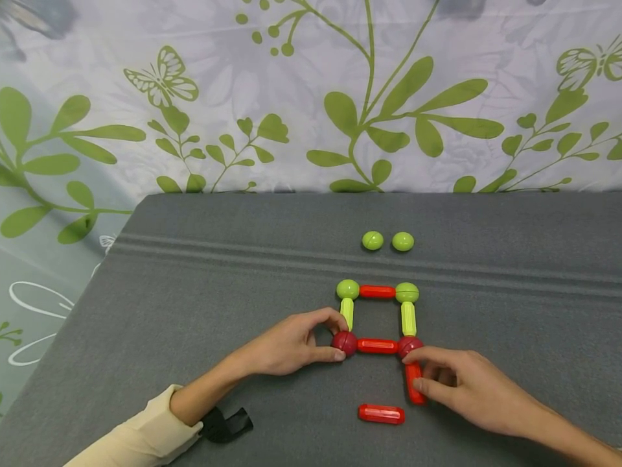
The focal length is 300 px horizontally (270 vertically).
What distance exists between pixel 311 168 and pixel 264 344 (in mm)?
368

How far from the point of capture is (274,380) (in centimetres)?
40.2

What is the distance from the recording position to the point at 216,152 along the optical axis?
57.0 cm

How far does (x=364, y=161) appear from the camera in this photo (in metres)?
0.558

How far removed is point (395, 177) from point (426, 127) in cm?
12.4

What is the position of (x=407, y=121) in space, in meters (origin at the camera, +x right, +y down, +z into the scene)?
(0.153, -0.196, 0.474)

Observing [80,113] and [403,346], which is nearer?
[403,346]

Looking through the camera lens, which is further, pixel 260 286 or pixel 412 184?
pixel 412 184

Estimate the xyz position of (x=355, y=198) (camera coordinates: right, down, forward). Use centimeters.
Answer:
(8.9, -7.7, 60.0)

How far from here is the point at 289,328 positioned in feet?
1.196

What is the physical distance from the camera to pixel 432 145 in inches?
19.78

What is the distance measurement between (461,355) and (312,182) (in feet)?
1.395

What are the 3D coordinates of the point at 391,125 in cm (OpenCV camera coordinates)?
(13.0, -19.3, 48.4)

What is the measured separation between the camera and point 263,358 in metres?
0.336

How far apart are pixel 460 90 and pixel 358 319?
0.388 metres

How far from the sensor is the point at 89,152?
0.590 meters

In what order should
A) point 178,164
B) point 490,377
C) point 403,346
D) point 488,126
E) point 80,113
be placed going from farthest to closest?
point 178,164 > point 80,113 > point 488,126 > point 403,346 > point 490,377

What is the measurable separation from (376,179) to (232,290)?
0.347m

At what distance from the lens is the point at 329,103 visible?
467mm

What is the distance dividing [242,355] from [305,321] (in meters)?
0.083

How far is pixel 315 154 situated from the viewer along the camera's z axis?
557 mm

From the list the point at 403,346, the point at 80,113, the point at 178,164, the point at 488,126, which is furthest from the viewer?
the point at 178,164
